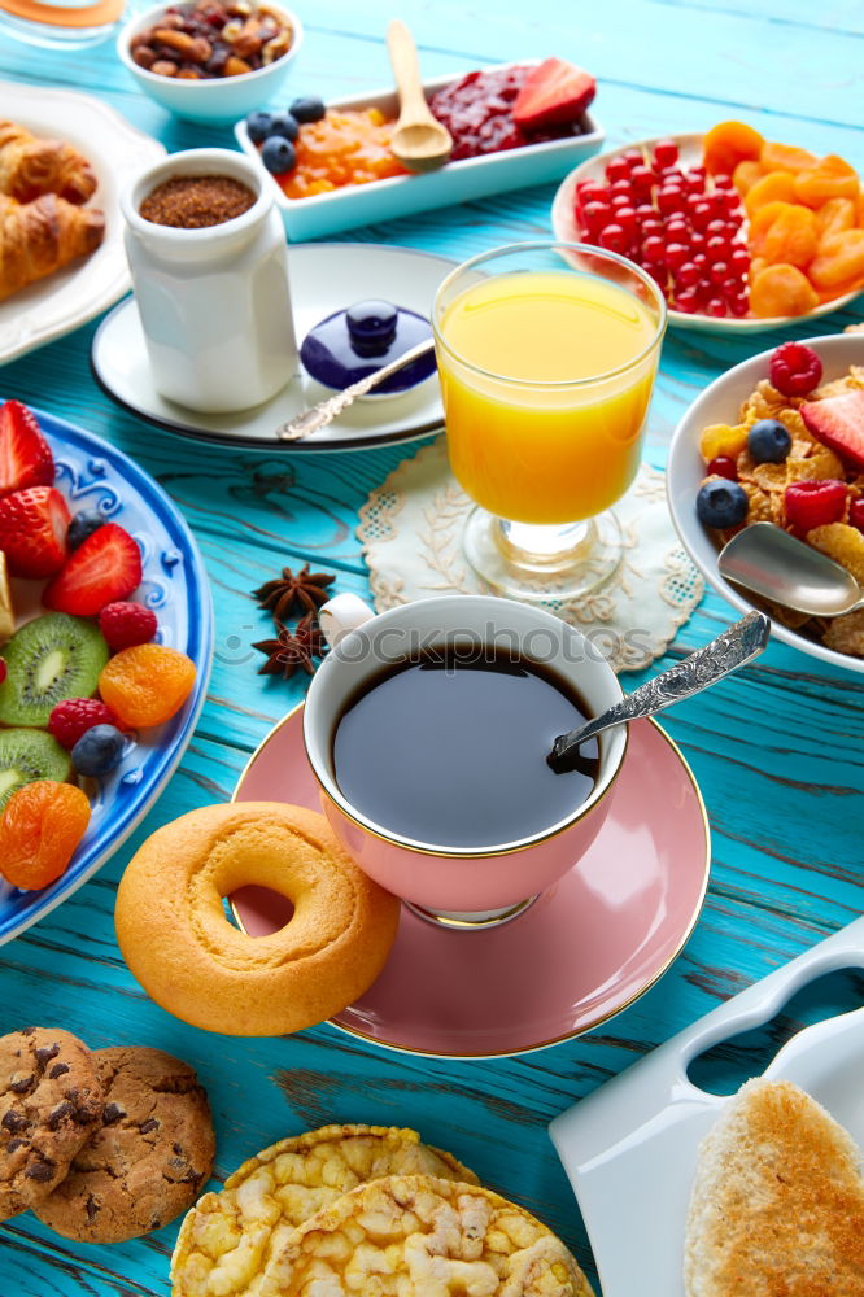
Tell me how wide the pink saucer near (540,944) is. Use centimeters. Approximately 13.0 cm
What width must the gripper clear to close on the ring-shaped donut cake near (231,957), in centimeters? Approximately 7.7 cm
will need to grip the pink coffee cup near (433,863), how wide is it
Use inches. Approximately 3.4 in
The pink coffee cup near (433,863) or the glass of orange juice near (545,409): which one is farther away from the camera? The glass of orange juice
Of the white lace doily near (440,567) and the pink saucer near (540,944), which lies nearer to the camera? The pink saucer
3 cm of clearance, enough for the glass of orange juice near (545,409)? No
